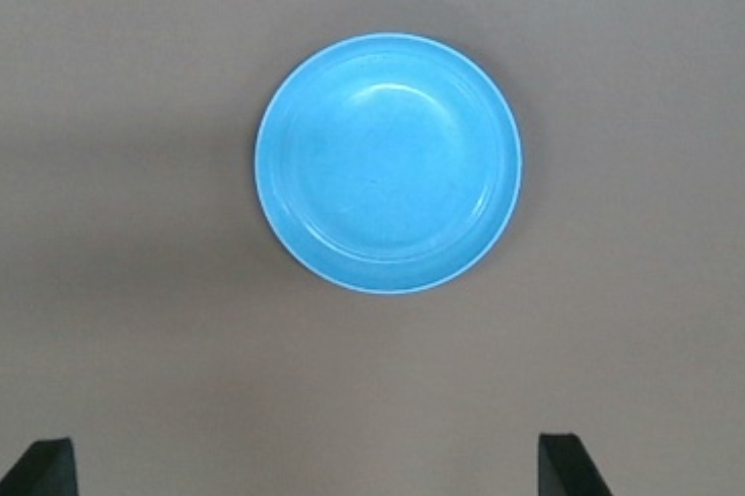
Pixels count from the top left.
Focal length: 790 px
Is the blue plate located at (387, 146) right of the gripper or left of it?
right
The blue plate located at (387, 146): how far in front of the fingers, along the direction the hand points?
0.443 meters
